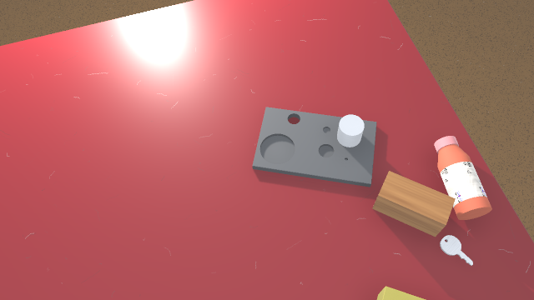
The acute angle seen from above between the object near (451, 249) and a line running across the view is 29 degrees.
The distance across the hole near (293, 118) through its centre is 19 millimetres.
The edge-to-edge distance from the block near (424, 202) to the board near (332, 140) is 14 millimetres.
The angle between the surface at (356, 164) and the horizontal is 0 degrees.
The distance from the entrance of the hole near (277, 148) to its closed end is 6 millimetres.
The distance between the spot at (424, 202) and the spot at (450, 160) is 79 millimetres.
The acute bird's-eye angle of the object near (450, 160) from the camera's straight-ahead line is 5 degrees.
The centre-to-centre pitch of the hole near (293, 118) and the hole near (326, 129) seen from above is 53 millimetres.
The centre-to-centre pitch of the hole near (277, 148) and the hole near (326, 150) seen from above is 71 millimetres.
